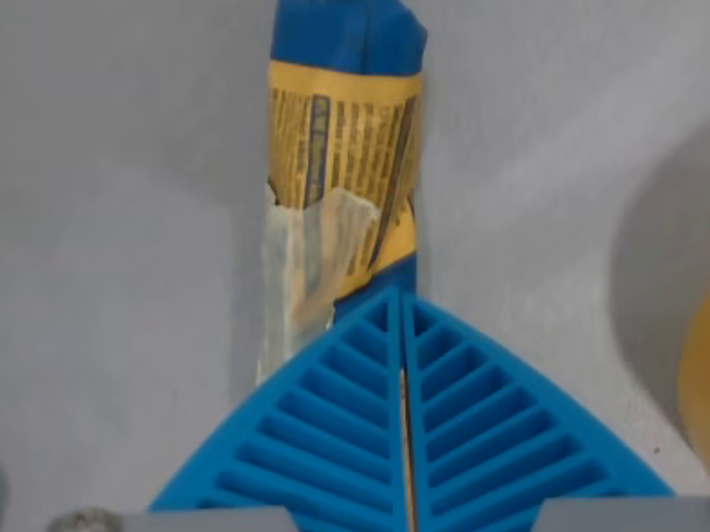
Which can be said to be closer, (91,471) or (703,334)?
(703,334)

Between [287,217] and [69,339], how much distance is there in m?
0.075

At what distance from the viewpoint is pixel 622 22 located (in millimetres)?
221

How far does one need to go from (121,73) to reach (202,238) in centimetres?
3.8

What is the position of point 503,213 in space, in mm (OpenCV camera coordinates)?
(32, -11, 236)

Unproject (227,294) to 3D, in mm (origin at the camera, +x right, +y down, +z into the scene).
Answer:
(-28, 6, 244)

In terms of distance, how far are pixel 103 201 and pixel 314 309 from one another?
0.193 ft

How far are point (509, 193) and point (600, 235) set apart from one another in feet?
0.074

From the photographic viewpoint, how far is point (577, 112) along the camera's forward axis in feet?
0.747

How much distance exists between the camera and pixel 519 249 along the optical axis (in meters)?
0.238

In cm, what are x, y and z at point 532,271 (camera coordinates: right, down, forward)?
(3.9, 0.1, 24.0)

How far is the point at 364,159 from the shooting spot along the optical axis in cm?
19.7

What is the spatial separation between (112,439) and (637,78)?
144mm

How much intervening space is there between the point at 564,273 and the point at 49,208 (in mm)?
113

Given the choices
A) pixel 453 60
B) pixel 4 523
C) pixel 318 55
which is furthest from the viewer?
pixel 4 523

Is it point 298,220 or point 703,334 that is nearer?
point 298,220

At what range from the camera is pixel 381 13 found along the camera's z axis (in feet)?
0.614

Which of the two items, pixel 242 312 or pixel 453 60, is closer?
pixel 453 60

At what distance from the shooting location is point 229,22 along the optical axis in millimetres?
223

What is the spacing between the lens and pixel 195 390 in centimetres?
25.3

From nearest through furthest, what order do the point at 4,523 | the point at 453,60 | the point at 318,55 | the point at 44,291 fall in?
1. the point at 318,55
2. the point at 453,60
3. the point at 44,291
4. the point at 4,523

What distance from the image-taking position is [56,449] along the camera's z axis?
260 mm

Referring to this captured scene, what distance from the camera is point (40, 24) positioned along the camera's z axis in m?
0.224
